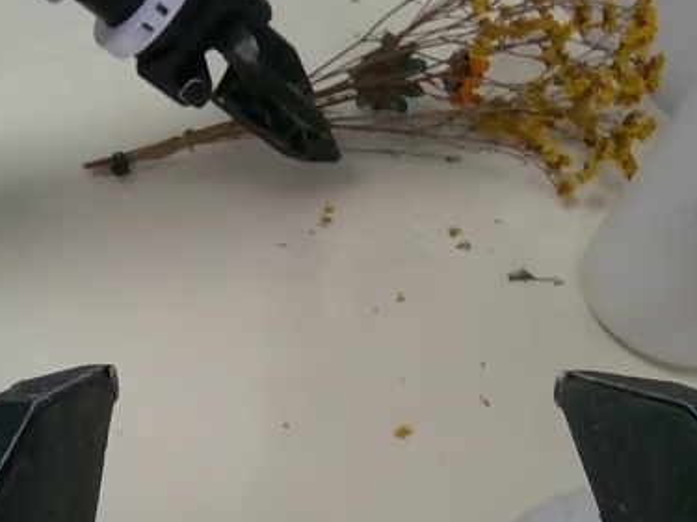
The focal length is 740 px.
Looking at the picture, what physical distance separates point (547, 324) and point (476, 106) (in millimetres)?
130

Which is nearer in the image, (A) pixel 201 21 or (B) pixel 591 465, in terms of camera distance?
(B) pixel 591 465

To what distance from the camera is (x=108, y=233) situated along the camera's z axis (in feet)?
1.14

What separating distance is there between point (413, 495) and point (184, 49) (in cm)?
20.5

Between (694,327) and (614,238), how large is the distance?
0.05 metres

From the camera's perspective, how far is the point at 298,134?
0.36 meters

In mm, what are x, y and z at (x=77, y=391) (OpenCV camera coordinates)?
(-31, 15, 82)

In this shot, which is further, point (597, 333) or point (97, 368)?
point (597, 333)

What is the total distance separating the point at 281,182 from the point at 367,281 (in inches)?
2.95

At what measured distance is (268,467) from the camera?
0.897 feet

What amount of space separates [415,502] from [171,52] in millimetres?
209

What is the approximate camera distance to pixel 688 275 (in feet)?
0.93

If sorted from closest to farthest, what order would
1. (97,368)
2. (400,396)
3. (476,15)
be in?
(97,368), (400,396), (476,15)

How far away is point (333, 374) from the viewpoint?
305 millimetres

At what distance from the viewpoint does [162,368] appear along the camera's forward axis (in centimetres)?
29.8

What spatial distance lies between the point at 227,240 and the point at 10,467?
0.947 ft

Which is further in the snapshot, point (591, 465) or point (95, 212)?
point (95, 212)

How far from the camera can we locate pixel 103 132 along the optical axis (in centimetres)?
39.3

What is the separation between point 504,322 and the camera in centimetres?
33.2

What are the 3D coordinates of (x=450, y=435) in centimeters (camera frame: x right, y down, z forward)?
(4.0, 6.9, 29.1)

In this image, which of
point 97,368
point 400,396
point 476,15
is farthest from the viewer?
point 476,15

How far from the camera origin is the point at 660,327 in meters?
0.30

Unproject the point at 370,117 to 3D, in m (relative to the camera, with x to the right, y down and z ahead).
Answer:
(0.011, -0.078, 0.411)
